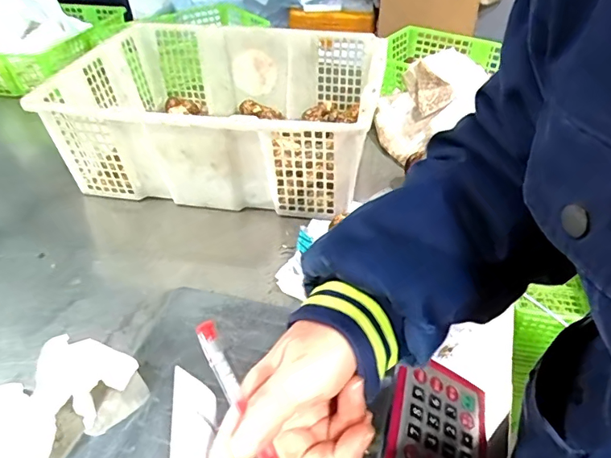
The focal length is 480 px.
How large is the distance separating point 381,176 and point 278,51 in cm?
29.0

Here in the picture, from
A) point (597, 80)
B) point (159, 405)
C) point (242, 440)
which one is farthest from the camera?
point (159, 405)

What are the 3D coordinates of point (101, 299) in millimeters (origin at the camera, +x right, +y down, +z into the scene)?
(-252, 87, 590)

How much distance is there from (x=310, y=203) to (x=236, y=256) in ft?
0.420

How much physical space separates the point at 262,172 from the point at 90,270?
0.260 meters

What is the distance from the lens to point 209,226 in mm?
685

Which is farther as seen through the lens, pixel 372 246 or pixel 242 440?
pixel 372 246

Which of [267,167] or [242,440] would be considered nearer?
[242,440]

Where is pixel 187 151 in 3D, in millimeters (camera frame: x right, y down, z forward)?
(-157, -103, 639)

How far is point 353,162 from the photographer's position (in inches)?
25.31

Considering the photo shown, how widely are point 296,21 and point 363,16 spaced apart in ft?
1.194

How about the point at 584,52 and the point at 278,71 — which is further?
the point at 278,71

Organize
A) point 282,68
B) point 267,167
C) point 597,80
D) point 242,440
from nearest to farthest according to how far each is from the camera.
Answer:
1. point 597,80
2. point 242,440
3. point 267,167
4. point 282,68

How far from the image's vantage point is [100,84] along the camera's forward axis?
29.74 inches

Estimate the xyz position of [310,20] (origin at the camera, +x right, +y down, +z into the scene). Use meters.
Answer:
(0.020, -0.839, 1.916)

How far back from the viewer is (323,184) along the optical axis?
650mm

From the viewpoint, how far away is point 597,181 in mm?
180

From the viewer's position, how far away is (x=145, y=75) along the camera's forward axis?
33.59 inches

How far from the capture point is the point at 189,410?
0.903 feet

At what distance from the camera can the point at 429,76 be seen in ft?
2.697

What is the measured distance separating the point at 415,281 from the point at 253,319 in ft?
0.649

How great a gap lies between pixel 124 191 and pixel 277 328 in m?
0.412

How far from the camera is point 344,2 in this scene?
2.027 m
